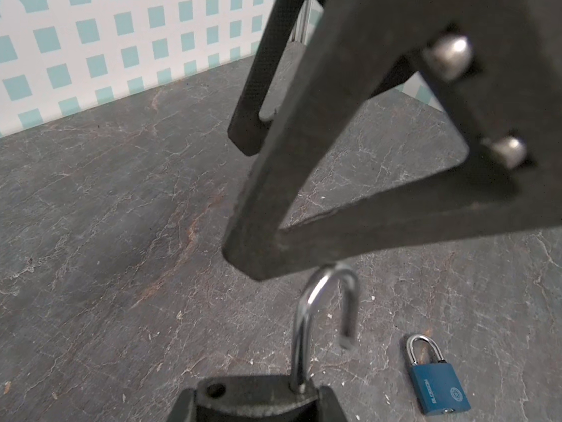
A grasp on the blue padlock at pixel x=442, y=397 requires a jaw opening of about 3.8 cm.
